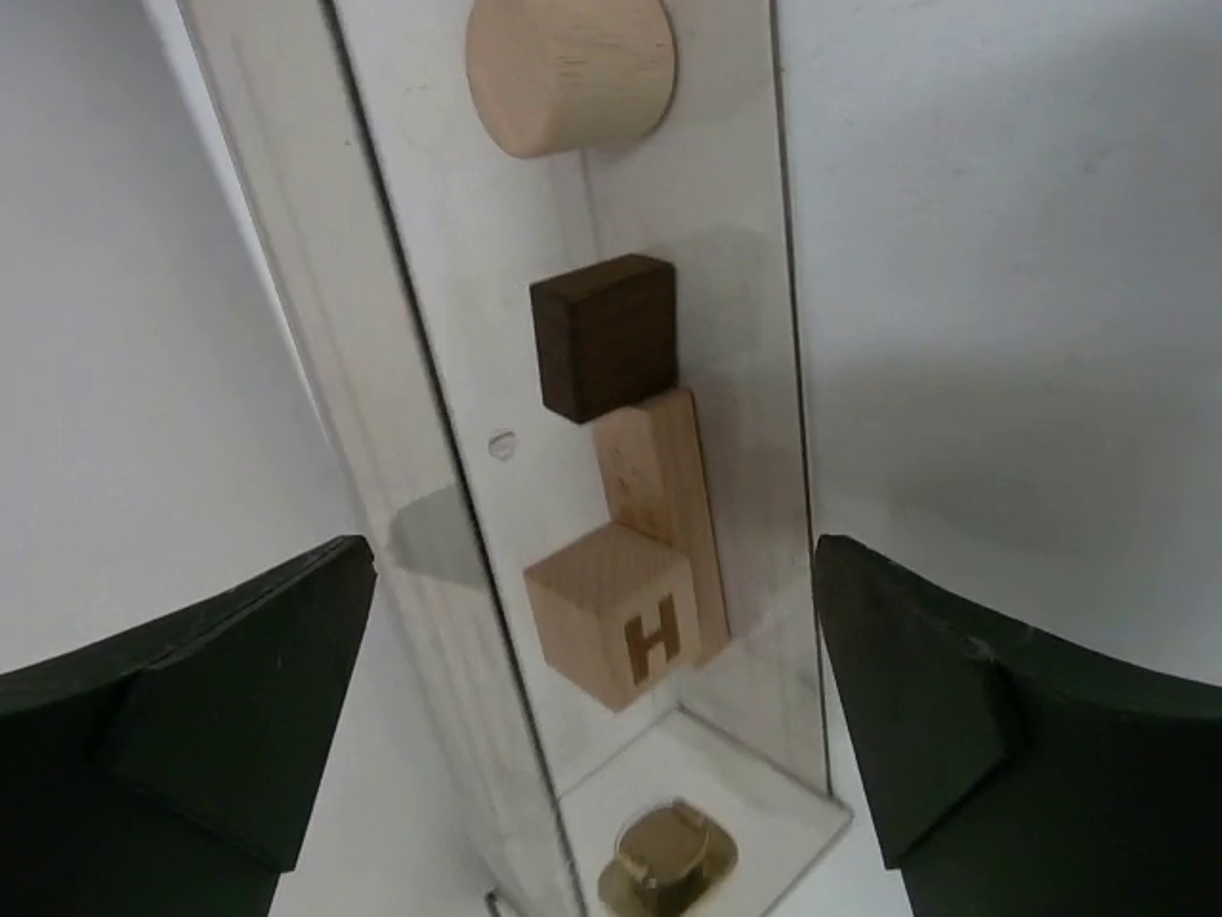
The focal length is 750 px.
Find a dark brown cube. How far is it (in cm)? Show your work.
Pixel: (604, 316)
Opposite edges: (600, 264), (617, 408)
Apparent span = √((617 - 600)² + (408 - 264)²) = 145 px
Physical span ≈ 3.3 cm
Depth = focal length · physical span / apparent span = 750 · 3.3 / 145 = 17.1 cm
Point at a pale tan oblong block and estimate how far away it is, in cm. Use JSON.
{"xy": [600, 90], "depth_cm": 14.1}
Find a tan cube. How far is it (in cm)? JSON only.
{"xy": [613, 597], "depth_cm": 17.7}
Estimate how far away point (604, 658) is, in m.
0.177
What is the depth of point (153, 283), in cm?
46.4
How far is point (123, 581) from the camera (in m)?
0.460
